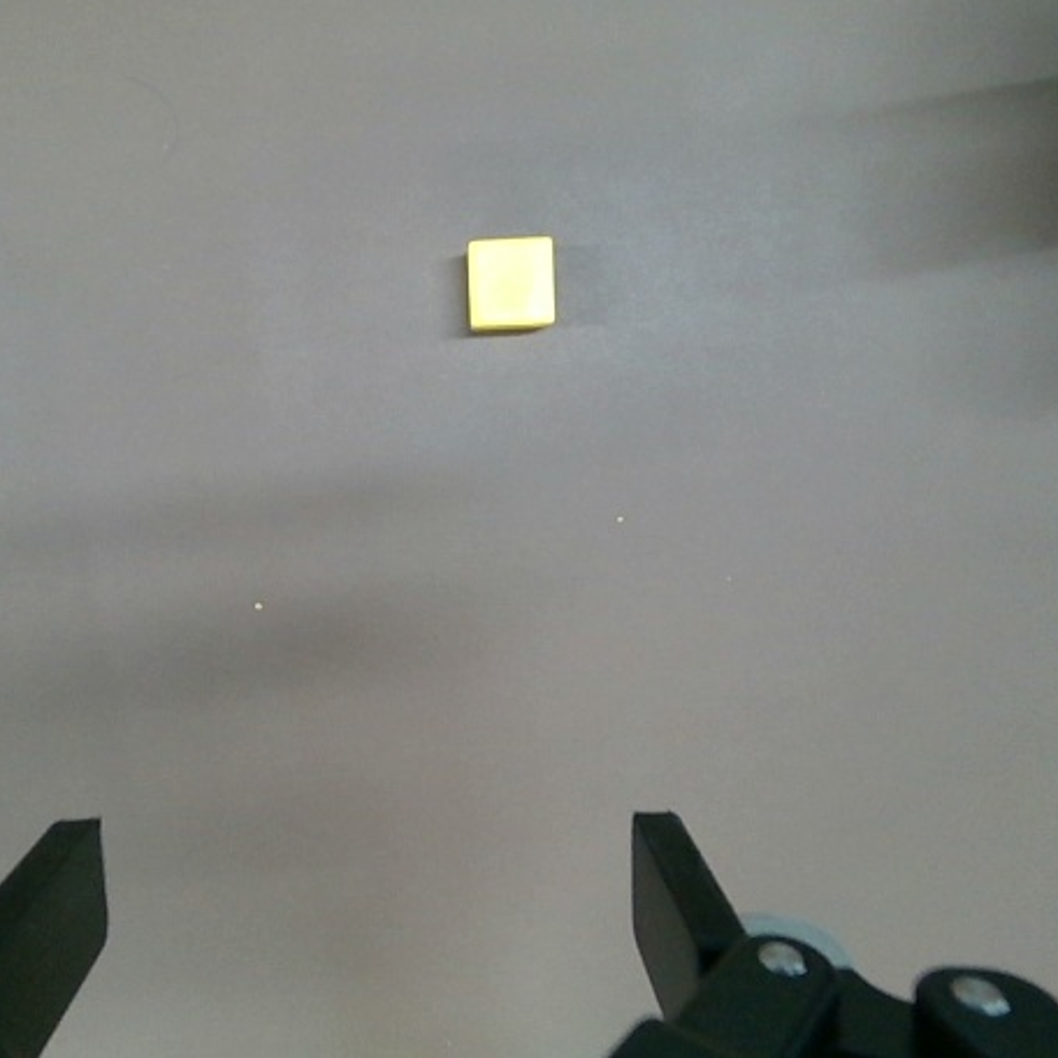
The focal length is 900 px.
Question: Could you tell me the width of the yellow block? Round it. Spell it out.
Answer: five centimetres

Question: What is the depth value of the yellow block? Round it. Spell it out.
Answer: fifty-one centimetres

